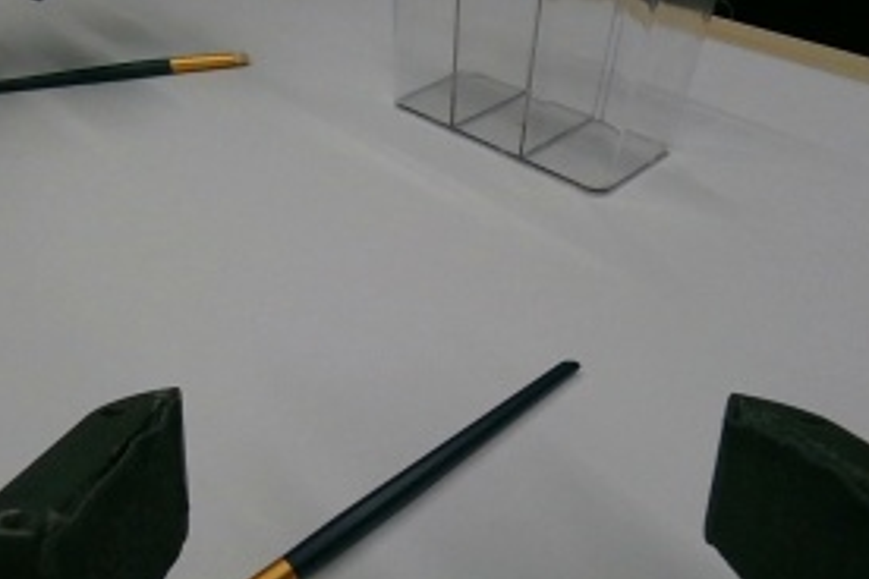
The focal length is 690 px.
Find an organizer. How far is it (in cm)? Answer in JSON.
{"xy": [549, 77], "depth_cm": 26.9}
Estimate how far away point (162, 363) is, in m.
0.22
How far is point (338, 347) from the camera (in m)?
0.23
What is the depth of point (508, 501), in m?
0.18
